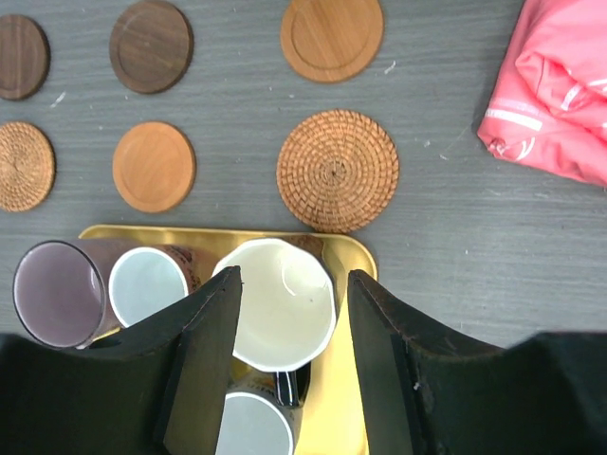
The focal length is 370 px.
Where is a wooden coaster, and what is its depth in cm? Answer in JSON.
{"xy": [329, 37], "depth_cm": 32.0}
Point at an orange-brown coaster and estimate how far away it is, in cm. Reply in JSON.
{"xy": [338, 160], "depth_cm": 32.5}
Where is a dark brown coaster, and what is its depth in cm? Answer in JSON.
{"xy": [24, 45], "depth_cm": 39.0}
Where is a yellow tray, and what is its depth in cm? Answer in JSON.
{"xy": [334, 430], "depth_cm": 33.9}
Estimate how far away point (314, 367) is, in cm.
34.1
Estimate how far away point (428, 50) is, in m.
0.308
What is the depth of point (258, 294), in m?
0.276
